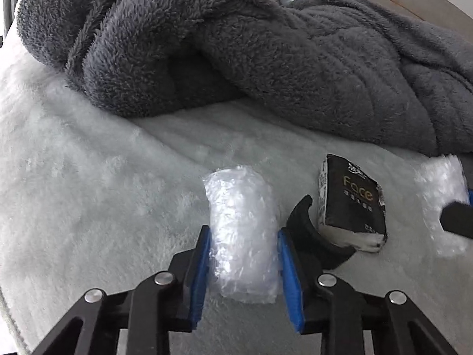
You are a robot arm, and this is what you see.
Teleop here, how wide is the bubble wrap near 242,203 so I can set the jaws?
Looks like 3 centimetres.
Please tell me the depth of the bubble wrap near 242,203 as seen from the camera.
I'd estimate 11 centimetres.
